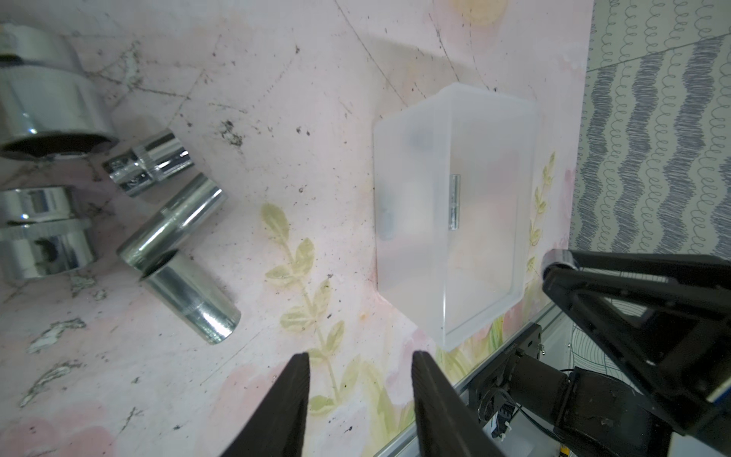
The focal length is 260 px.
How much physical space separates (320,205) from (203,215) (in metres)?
0.07

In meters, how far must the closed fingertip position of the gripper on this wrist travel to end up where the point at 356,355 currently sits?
0.13

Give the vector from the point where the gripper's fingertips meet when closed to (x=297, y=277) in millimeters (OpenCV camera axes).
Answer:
(-42, -17, 76)

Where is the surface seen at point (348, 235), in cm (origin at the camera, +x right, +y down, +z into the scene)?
(-0.9, 0.9, 19.2)

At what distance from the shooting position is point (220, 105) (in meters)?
0.13

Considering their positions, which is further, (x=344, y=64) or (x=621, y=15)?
(x=621, y=15)

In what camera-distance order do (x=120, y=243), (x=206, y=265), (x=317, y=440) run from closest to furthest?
(x=120, y=243)
(x=206, y=265)
(x=317, y=440)

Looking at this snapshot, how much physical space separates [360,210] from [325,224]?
0.101ft

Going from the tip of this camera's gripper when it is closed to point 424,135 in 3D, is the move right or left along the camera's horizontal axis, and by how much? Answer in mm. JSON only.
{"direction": "right", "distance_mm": 36}

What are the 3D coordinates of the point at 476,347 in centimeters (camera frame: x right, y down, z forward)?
(15.0, 15.0, 33.0)

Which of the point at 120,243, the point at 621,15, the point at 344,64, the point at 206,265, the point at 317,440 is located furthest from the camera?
the point at 621,15

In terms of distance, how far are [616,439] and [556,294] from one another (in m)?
0.24

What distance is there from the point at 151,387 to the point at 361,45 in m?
0.23

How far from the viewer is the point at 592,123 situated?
0.50 meters

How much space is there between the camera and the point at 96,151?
0.10 m

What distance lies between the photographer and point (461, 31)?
0.780 ft

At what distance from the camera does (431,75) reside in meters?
0.22

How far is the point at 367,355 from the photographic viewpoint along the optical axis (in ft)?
0.71

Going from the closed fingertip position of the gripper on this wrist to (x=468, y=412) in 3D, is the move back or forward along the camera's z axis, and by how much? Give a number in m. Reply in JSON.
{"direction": "back", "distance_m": 0.028}

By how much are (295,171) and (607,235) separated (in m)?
0.64

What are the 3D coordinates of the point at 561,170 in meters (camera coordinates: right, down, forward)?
(0.336, -0.082, 0.428)

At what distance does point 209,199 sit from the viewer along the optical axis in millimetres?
124

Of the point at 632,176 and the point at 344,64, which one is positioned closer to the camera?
the point at 344,64

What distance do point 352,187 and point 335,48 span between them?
0.09 meters

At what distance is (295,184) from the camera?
0.533ft

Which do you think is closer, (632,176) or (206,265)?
(206,265)

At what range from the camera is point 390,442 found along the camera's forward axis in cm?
25.3
